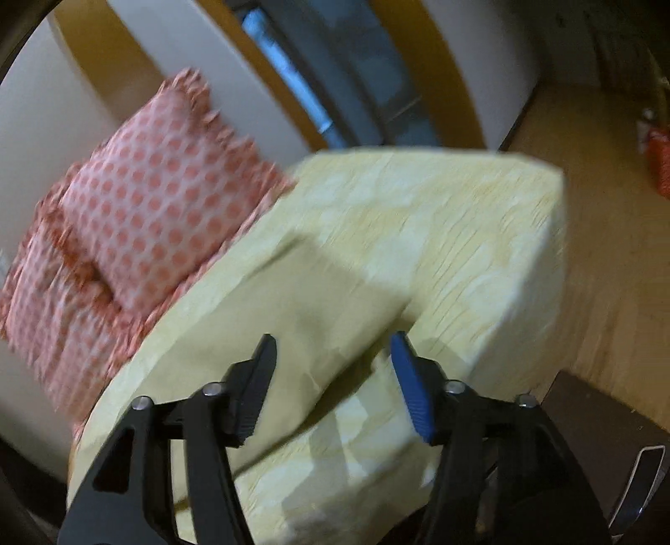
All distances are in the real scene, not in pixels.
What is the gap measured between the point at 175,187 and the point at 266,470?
0.440 meters

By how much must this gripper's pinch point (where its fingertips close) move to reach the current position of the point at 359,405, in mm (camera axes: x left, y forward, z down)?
(-13, 1, 37)

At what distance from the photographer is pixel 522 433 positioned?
5.0 cm

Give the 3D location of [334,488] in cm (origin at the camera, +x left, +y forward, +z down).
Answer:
(0.0, 10.1, 11.3)

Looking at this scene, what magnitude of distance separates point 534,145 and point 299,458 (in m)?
2.115

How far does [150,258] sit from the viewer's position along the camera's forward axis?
379 millimetres

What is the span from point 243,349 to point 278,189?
316 millimetres

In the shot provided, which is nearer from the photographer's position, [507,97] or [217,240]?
[217,240]

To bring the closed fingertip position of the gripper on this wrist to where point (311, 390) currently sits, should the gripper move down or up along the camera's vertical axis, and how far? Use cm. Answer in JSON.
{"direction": "down", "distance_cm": 3.2}

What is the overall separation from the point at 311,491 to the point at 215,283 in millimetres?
283

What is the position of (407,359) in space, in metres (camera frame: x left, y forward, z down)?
(-0.029, 0.096, 0.034)

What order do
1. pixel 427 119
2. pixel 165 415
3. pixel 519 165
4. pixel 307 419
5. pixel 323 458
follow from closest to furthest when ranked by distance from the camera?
pixel 165 415 → pixel 323 458 → pixel 307 419 → pixel 519 165 → pixel 427 119

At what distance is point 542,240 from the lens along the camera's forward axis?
0.414ft

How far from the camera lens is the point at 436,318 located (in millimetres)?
137

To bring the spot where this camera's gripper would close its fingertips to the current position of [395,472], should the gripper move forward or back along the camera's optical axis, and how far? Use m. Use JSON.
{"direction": "back", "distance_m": 0.031}

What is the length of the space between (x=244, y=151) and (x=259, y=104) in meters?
0.231

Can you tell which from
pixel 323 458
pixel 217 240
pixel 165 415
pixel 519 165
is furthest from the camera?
pixel 217 240

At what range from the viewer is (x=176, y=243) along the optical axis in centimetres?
39.1

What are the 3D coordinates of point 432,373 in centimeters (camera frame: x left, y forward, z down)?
(-3.6, 8.6, 3.7)

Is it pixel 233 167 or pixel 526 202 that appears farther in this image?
pixel 233 167

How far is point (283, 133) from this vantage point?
0.622 m

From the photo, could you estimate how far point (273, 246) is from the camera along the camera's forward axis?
29.2cm

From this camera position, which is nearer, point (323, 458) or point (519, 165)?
point (323, 458)

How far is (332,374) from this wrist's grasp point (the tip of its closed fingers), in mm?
23

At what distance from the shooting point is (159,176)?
361 mm

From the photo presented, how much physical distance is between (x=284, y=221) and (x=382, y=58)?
1.320 meters

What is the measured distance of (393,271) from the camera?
17.7 centimetres
